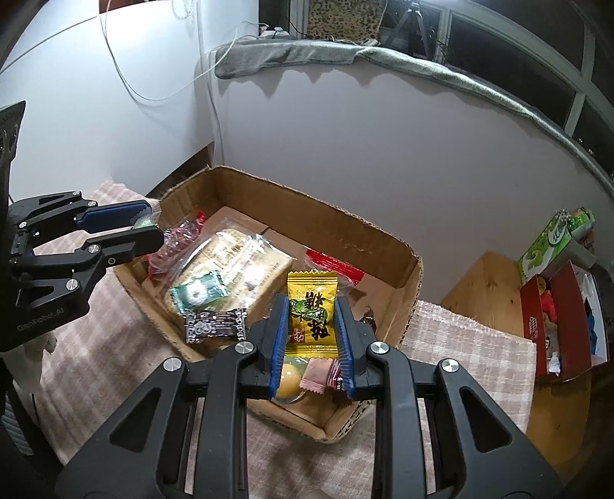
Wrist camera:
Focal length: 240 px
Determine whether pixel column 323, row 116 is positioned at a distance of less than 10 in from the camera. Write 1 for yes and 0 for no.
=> 0
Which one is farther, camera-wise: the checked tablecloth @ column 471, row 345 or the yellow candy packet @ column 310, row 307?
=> I'd go with the checked tablecloth.
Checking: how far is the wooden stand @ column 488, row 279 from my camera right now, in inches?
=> That's 21.2 in.
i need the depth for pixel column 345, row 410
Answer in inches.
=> Looks like 5.1 in.
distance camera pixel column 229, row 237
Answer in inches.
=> Roughly 8.5 in.
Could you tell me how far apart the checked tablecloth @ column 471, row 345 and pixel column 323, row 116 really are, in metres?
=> Best guess: 0.563 m.
